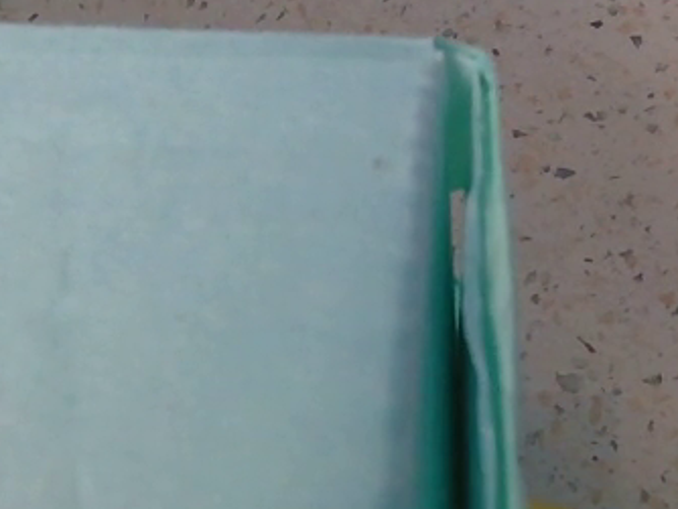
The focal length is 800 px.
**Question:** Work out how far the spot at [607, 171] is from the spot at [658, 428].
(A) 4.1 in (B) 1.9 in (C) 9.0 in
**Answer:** B

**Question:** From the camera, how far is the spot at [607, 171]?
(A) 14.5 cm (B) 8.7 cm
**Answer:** A

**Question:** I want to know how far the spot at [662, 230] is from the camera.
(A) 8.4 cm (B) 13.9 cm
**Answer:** B

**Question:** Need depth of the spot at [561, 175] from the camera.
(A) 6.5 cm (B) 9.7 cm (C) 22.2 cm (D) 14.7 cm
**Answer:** D

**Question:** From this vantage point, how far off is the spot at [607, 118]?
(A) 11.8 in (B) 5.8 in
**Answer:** B

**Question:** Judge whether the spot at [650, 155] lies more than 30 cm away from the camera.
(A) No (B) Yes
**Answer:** A

